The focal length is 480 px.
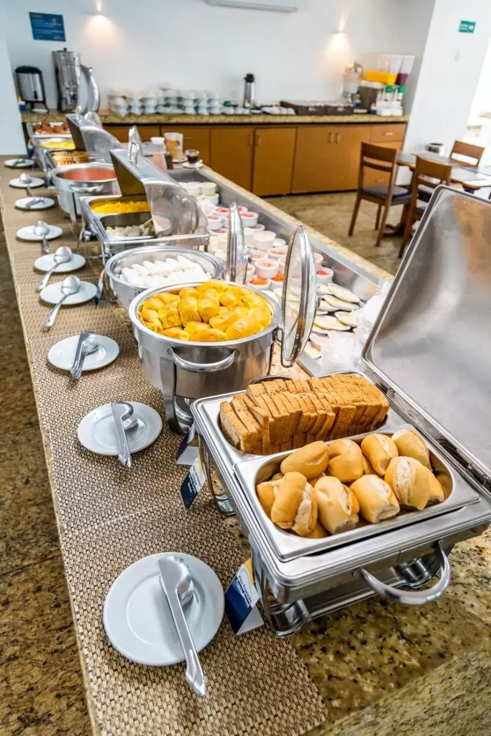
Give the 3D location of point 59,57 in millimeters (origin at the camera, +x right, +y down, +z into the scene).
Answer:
(-1532, -2562, 3920)

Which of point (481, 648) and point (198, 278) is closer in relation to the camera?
point (481, 648)

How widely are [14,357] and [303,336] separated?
1915 millimetres

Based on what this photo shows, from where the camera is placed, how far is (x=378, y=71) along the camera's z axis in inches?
214

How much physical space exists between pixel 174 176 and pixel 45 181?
727 millimetres

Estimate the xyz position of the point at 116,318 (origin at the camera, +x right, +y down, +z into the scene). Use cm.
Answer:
(-39, -15, 143)

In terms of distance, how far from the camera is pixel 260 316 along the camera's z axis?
99 cm

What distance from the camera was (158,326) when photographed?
95cm

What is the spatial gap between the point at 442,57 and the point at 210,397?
625 cm

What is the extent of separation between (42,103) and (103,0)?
1.09 metres

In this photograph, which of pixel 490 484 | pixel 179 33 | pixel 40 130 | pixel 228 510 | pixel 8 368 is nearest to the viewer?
pixel 490 484

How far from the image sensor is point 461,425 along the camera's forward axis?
0.75 m

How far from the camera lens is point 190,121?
4.50m

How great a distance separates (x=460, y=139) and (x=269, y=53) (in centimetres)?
270

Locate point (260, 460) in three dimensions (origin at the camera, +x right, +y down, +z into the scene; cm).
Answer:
(2, 13, 64)

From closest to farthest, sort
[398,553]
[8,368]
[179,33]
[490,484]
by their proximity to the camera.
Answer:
[398,553] → [490,484] → [8,368] → [179,33]

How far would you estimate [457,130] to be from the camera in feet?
19.5

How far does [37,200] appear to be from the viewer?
2.34 m

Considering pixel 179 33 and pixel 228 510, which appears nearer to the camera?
pixel 228 510

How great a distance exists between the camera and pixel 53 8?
13.5ft

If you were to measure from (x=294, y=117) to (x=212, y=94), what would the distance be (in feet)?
2.83

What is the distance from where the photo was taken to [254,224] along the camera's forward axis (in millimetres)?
2070

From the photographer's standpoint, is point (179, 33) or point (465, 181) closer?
point (465, 181)
